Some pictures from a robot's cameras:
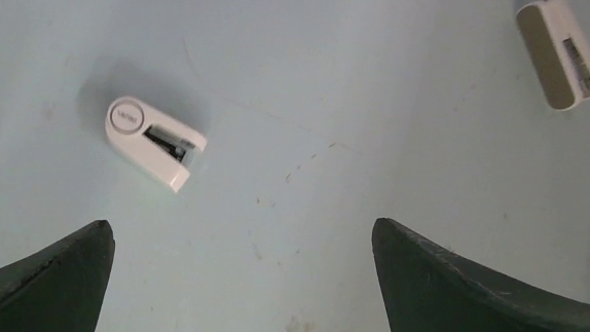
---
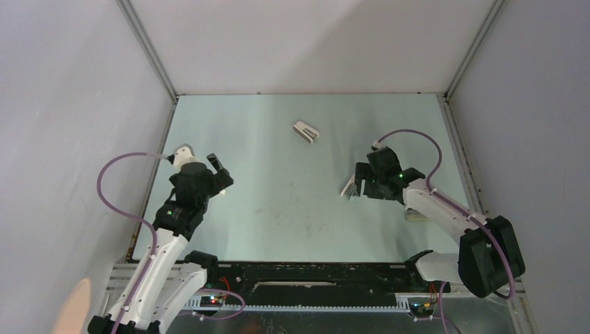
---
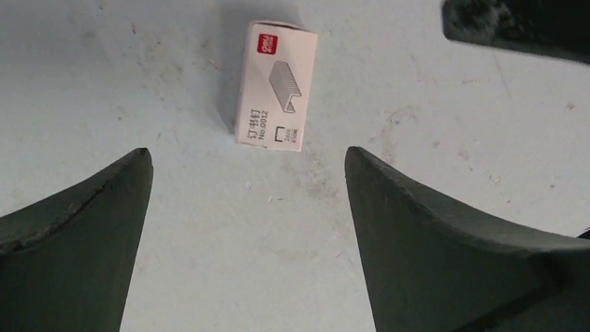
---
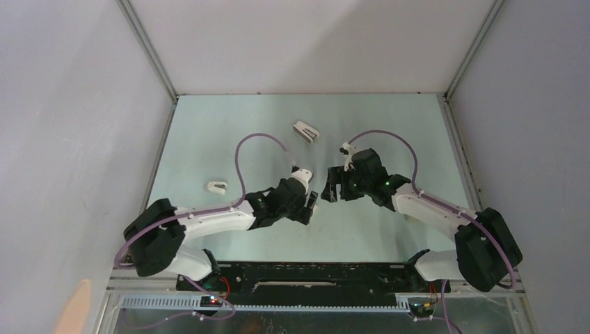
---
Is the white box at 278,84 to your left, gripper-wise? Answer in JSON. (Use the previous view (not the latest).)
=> {"result": false}
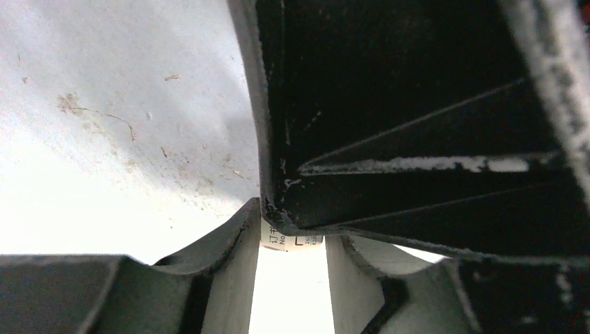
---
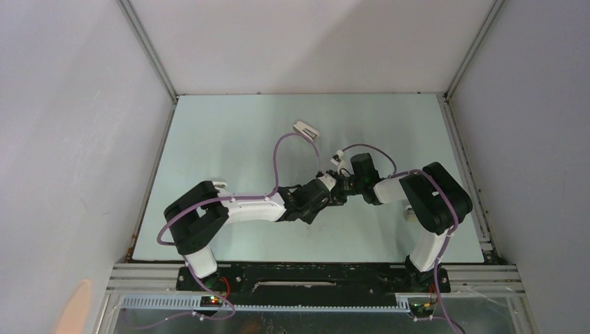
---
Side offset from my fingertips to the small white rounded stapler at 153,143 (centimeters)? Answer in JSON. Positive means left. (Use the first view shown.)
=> {"left_cm": 5.9}
